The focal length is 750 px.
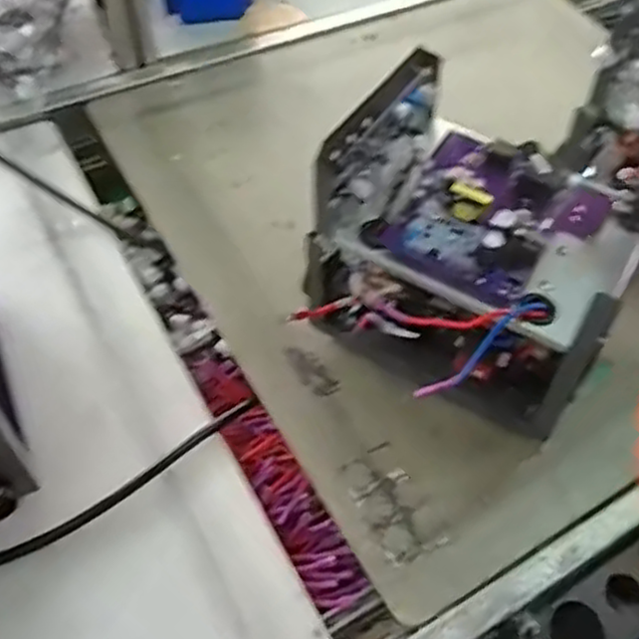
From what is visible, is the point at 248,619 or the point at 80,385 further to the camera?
the point at 80,385

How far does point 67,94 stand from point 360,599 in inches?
22.98

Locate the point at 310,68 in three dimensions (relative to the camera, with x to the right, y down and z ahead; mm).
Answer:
(-7, -282, 839)

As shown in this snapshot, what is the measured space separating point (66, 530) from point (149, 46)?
52.4 cm

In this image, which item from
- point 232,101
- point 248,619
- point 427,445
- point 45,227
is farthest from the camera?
point 232,101

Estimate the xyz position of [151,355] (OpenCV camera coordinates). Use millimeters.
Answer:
(-138, 30, 657)

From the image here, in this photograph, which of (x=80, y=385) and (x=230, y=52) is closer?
(x=80, y=385)

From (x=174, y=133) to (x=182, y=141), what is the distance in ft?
0.048

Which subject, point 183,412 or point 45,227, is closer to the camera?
point 183,412

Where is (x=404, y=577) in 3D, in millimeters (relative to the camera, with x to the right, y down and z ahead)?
(59, 172, 508)

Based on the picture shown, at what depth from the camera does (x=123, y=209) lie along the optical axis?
77.3cm

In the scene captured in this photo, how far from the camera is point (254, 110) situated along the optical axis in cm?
79.1

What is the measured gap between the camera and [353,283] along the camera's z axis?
0.569 m

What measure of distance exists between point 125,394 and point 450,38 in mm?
548

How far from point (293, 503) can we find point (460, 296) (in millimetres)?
211

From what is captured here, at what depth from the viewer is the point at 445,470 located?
0.561 m

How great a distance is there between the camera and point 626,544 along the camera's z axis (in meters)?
0.554

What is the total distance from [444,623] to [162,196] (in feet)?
1.552

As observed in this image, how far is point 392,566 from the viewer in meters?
0.513

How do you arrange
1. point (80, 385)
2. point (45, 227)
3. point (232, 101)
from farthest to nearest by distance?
1. point (232, 101)
2. point (45, 227)
3. point (80, 385)

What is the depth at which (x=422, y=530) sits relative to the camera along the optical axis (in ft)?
1.731

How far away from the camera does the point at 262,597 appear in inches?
20.16

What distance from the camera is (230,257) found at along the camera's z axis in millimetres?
712
